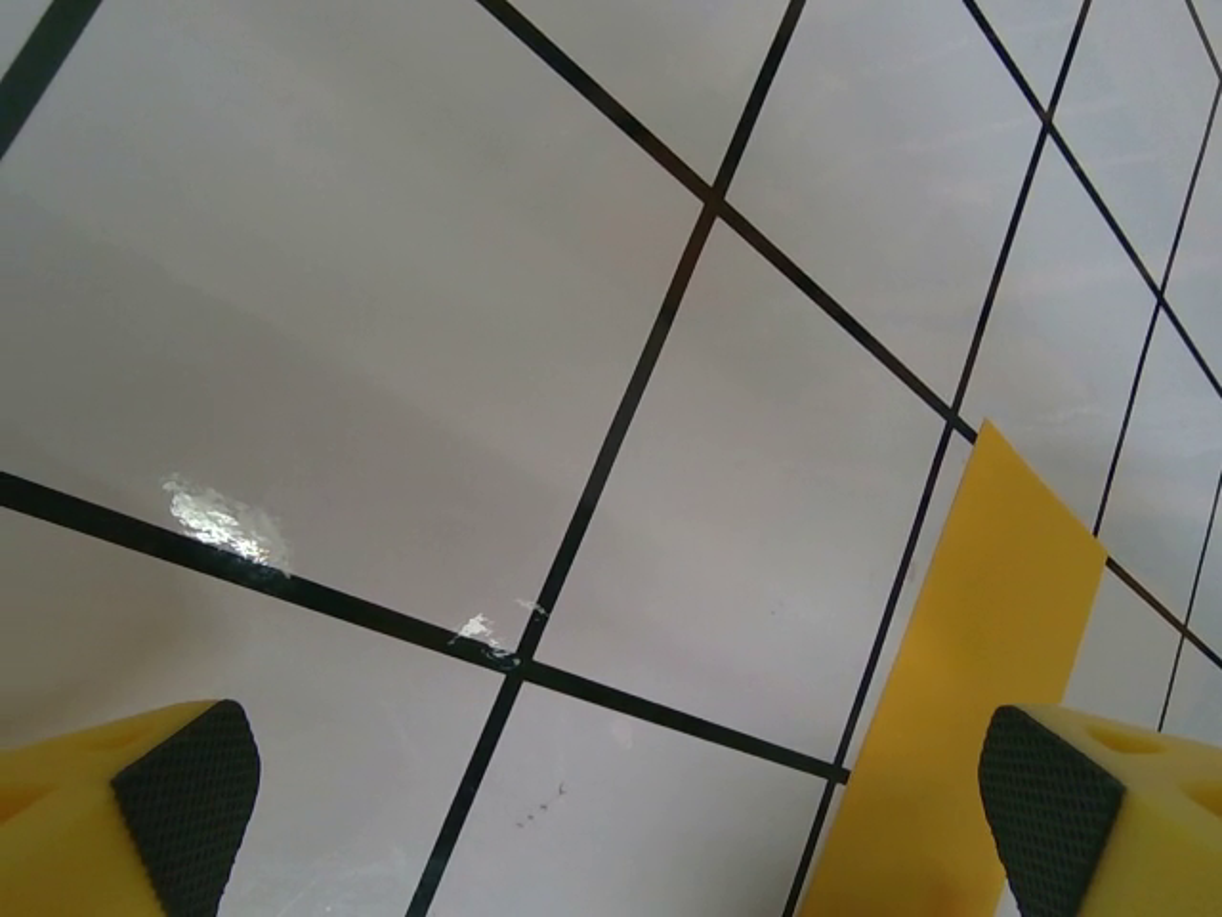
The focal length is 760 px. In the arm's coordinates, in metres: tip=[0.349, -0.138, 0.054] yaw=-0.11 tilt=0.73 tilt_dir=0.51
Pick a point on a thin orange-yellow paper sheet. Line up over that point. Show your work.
Thin orange-yellow paper sheet: at (1007, 593)
Where the gripper would land: (463, 649)
Offset right in the image ≈ 0.179 m
Offset up in the image ≈ -0.015 m, after correcting for the viewing angle (in raw pixels, the point is above the landing spot)
Image right, in the arm's axes = (cos(yaw), sin(yaw)) = (cos(-0.11), sin(-0.11)) = (0.994, -0.110)
Image up, in the arm's axes = (-sin(yaw), cos(yaw)) = (0.110, 0.994)
Move = offset right × image right + offset up × image up = 0.179 × (0.994, -0.110) + (-0.015) × (0.110, 0.994) = (0.176, -0.035) m
Goal = tip + move = (0.349, -0.138) + (0.176, -0.035) = (0.525, -0.173) m
Distance to move = √(0.176² + (-0.035)²) = 0.179 m
Already lined up (within 0.02 m)? 0.179 ≥ 0.02, so no
